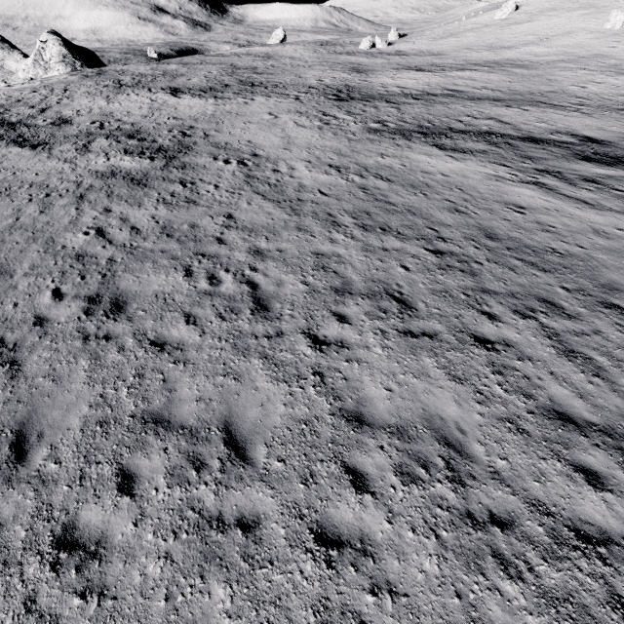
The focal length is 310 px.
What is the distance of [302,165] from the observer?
1759 cm

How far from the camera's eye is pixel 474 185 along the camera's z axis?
1533 cm

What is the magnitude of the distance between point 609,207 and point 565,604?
15.7 metres

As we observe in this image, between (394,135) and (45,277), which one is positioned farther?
(394,135)

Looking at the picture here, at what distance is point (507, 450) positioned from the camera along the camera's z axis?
589cm

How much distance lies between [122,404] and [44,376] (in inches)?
87.4

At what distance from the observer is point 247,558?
15.5 ft

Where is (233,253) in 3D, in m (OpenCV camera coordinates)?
(-2.75, -2.03, 10.91)

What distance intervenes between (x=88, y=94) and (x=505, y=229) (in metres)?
44.9

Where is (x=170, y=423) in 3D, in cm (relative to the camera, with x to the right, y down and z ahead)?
(-287, 226, 632)

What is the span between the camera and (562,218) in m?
12.7

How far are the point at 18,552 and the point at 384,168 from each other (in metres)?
19.0

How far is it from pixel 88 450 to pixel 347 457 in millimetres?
4912

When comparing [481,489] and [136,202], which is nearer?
[481,489]

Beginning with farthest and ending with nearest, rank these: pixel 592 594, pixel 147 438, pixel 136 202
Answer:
pixel 136 202 → pixel 147 438 → pixel 592 594

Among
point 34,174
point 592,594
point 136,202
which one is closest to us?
point 592,594

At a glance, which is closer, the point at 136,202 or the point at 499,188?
the point at 136,202

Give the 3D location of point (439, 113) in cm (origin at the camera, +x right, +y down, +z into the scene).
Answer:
(1109, -1729, 2719)

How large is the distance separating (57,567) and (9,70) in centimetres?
7864

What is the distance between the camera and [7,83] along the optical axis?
50.3m

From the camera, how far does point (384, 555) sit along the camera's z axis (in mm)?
4750

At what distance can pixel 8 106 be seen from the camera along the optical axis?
2966 cm

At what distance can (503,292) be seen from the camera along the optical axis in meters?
9.33
